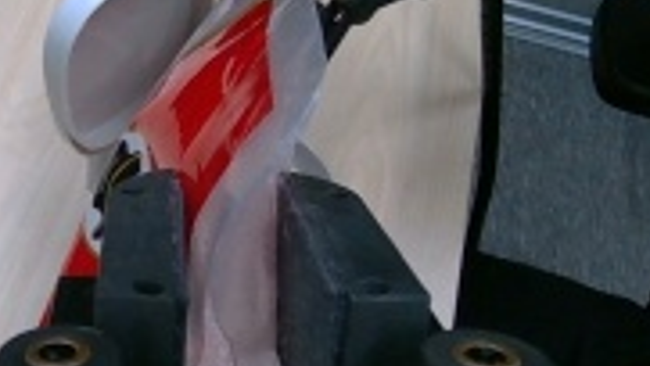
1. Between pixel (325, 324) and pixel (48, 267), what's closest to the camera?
pixel (325, 324)
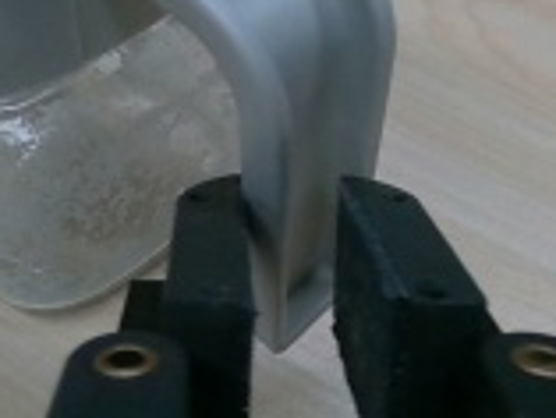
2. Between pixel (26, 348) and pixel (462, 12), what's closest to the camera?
pixel (26, 348)
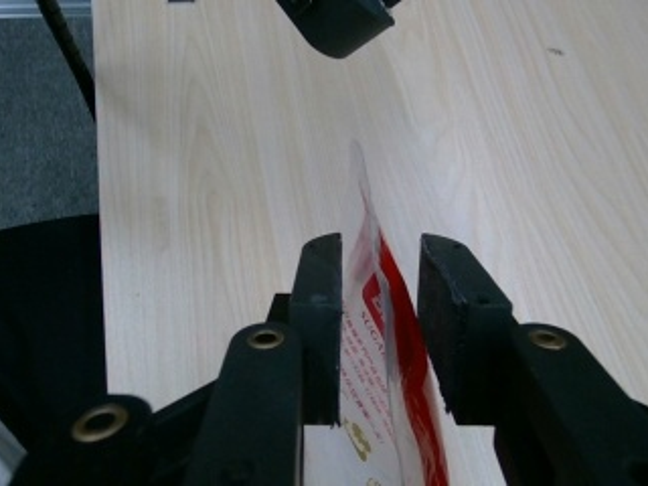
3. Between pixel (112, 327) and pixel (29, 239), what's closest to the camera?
pixel (112, 327)
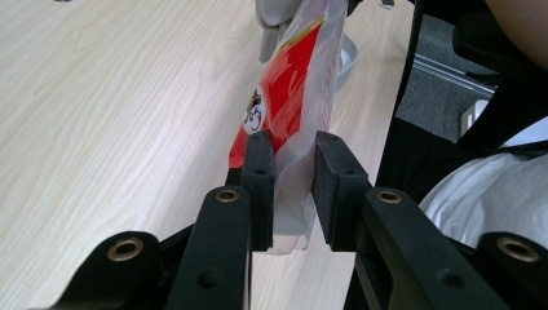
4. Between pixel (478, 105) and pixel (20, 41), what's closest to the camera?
pixel (20, 41)
